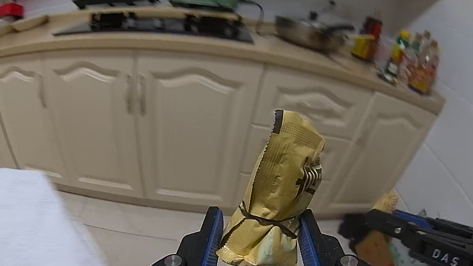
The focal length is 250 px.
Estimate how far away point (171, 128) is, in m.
0.765
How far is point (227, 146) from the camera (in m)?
0.832
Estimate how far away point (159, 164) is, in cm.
84.9
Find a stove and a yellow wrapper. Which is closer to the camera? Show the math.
Stove: at (215, 27), depth ≈ 67.9 cm
Yellow wrapper: at (261, 232), depth ≈ 10.5 cm
Comparison: 10.5 < 67.9
Closer to the camera: yellow wrapper
